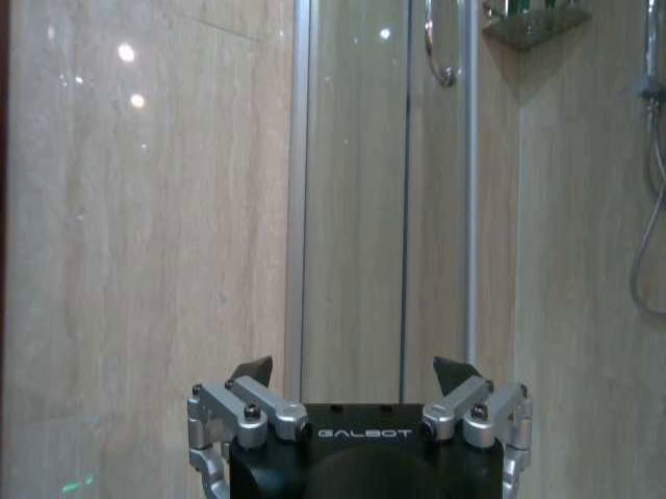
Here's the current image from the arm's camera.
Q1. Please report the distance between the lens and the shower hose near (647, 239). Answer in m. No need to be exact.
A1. 0.89 m or so.

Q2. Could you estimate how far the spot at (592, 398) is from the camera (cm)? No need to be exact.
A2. I'd say 100 cm.

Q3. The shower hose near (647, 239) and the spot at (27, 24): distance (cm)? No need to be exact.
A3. Looks like 143 cm.

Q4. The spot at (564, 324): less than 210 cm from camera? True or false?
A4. True.

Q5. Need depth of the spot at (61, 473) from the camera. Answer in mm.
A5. Close to 621 mm.

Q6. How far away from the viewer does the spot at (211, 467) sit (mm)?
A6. It's 141 mm away.

